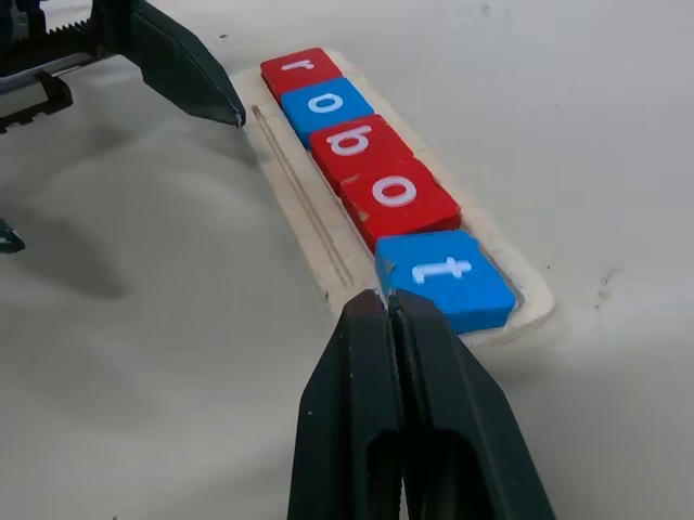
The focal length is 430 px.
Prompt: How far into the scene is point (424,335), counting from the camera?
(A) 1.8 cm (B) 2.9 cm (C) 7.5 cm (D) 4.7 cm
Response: (C)

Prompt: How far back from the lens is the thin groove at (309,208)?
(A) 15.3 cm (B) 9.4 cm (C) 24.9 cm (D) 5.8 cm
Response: (A)

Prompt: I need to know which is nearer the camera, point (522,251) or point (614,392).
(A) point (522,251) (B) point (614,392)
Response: (B)

